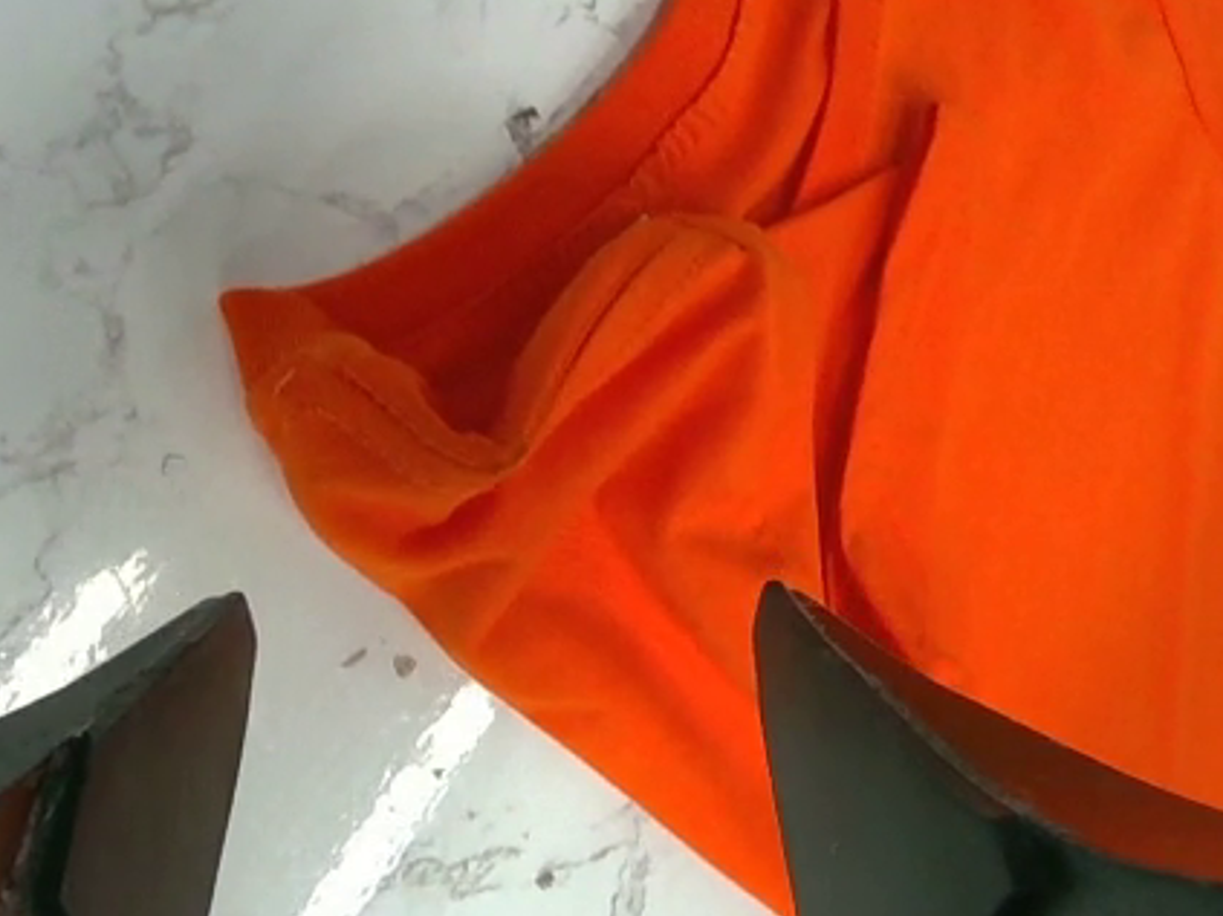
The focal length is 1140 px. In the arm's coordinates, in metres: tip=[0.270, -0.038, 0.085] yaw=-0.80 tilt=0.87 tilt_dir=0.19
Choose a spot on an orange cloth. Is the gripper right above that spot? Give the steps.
Orange cloth: pixel (915, 301)
Spot straight below the gripper: (322, 539)
Gap right in the image ≈ 0.159 m
Gap up in the image ≈ 0.038 m
Image right, in the arm's axes = (cos(yaw), sin(yaw)) = (cos(-0.80), sin(-0.80)) = (0.697, -0.717)
Image up, in the arm's axes = (-sin(yaw), cos(yaw)) = (0.717, 0.697)
Move = gap right × image right + gap up × image up = 0.159 × (0.697, -0.717) + 0.038 × (0.717, 0.697) = (0.138, -0.088) m
Goal = tip + move = (0.270, -0.038) + (0.138, -0.088) = (0.408, -0.126) m
Distance to move = √(0.138² + (-0.088)²) = 0.164 m
Lined up (within 0.02 m)? 0.164 ≥ 0.02, so no
